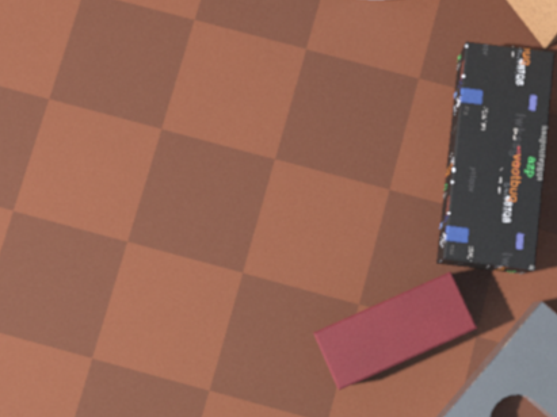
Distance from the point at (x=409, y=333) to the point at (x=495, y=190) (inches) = 2.6
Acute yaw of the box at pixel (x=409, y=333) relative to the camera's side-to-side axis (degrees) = 23
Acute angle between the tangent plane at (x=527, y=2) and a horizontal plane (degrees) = 90
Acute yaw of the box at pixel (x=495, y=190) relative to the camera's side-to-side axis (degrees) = 83
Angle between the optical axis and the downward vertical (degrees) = 10
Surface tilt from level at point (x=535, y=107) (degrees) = 0
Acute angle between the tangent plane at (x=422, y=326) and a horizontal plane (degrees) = 0
